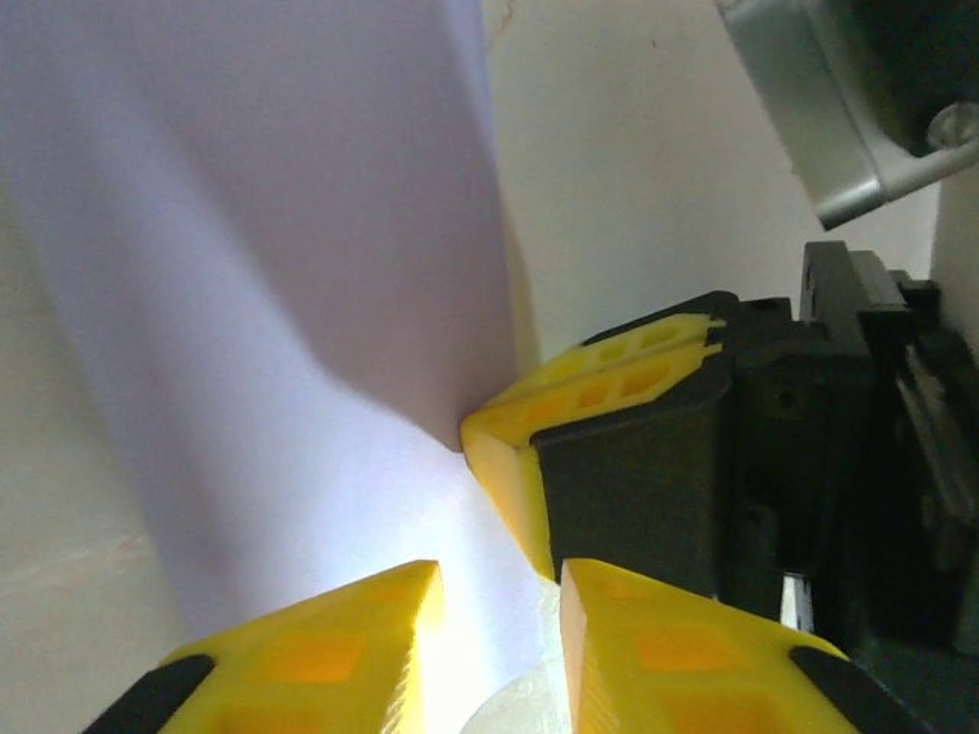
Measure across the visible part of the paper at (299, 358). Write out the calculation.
Real size ≈ 9.0 cm
Endpoints: (86, 379), (513, 338)
Size in the image = √((513 − 86)² + (379 − 338)²) = 429 px
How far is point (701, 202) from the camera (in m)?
0.175
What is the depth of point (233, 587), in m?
0.131
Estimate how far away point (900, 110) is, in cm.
7.7
